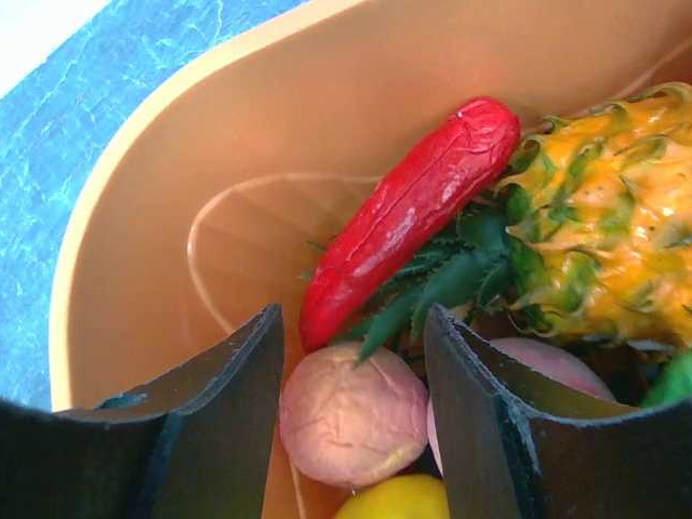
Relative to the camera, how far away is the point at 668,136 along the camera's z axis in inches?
5.31

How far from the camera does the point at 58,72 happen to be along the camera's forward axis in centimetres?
40.8

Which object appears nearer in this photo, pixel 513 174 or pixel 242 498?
pixel 242 498

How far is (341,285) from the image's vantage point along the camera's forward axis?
189 millimetres

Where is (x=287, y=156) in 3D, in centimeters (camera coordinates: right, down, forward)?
(-2.2, -3.9, 17.7)

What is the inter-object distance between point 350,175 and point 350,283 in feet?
0.171

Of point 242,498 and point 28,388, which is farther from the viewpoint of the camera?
point 28,388

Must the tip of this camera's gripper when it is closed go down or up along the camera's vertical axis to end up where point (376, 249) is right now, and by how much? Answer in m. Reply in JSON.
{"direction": "up", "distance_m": 0.021}

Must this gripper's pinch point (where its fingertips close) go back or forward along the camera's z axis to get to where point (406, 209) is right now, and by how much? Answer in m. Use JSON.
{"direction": "forward", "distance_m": 0.024}

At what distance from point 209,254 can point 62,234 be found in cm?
26.0

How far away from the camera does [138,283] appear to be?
156 mm

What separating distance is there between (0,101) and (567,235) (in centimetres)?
49.5

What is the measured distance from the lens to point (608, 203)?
0.139 m

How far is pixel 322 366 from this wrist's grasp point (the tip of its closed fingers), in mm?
63

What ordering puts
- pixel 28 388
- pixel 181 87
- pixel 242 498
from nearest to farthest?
pixel 242 498
pixel 181 87
pixel 28 388

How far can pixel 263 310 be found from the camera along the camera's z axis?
5.34 inches

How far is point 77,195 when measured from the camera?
0.377 m

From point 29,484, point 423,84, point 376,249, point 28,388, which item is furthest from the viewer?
point 28,388

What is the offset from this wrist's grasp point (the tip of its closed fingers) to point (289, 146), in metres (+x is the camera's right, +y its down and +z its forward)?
(-0.023, -0.059, 0.022)

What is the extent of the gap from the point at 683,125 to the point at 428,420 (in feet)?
0.444

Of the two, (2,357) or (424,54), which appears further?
(2,357)

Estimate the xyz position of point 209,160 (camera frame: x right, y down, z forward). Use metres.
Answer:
(-0.046, -0.033, 0.158)

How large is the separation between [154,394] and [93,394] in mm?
71

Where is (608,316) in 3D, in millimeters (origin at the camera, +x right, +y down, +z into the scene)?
(83, 18, 145)

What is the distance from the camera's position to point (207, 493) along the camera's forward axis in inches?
2.82

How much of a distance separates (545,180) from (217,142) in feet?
0.361

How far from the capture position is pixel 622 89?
17.7 centimetres
